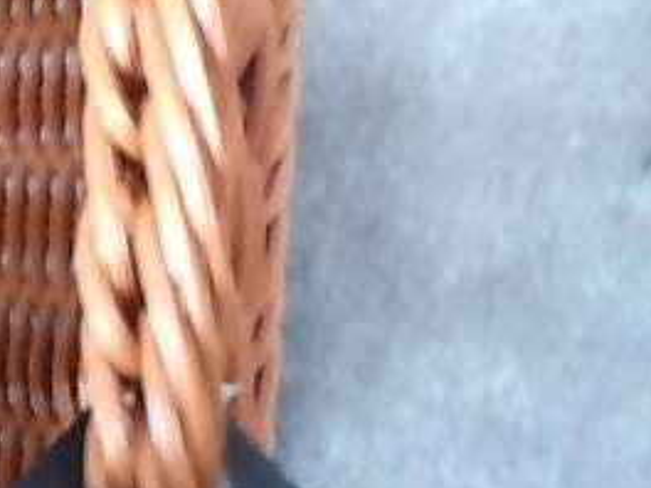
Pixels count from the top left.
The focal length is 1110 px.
Is the point at (77, 107) more in the foreground than the point at (292, 60)? True or false?
Answer:
false
Does the point at (247, 410) appear closer to the camera than the point at (75, 375) in this picture? True or false?
Answer:
true
What is the distance between the camera and the point at (260, 186)? Answer in cm. Just the number.
Answer:
13.5
Tell me if the point at (413, 242) is farther away than the point at (122, 299). True or false?
Answer:
true
